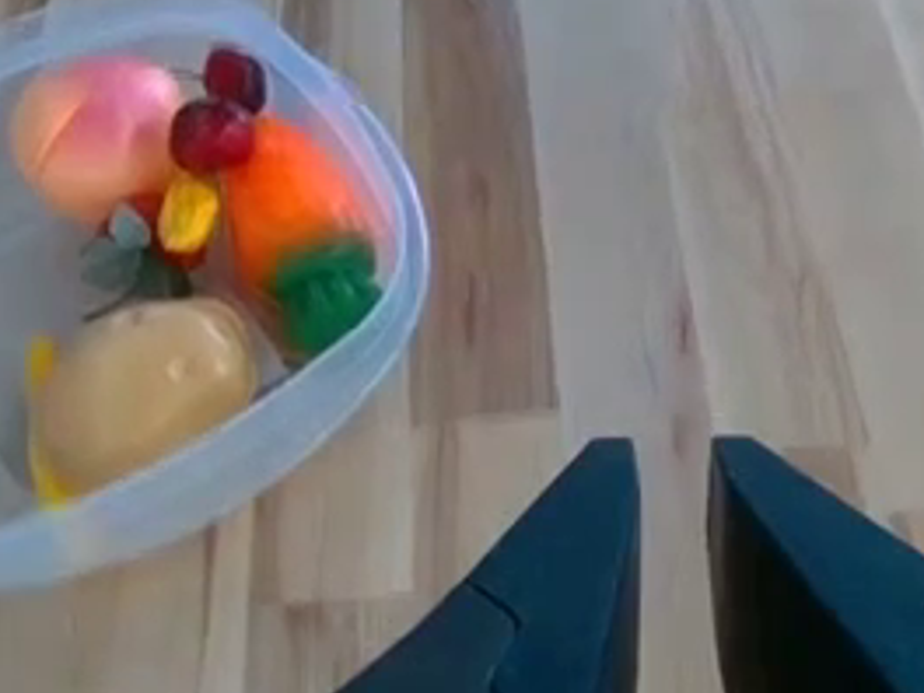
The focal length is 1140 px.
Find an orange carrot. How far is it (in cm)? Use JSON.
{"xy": [295, 201], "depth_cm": 32.7}
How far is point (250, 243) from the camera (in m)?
0.325
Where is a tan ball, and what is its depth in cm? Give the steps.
Position in the image: (155, 372)
Edge pixels: (30, 428), (254, 347)
Size in the image = √((254 − 30)² + (428 − 347)²) = 238 px
True size ≈ 5.8 cm
Depth = focal length × true size / size in the image = 1140 × 5.8 / 238 = 27.8 cm
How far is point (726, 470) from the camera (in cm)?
9.9
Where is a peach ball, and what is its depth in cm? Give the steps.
Position in the image: (103, 120)
Edge pixels: (76, 220), (108, 59)
Size in the image = √((108 − 76)² + (220 − 59)²) = 164 px
True size ≈ 5.0 cm
Depth = focal length × true size / size in the image = 1140 × 5.0 / 164 = 34.8 cm
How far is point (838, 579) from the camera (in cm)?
7.5
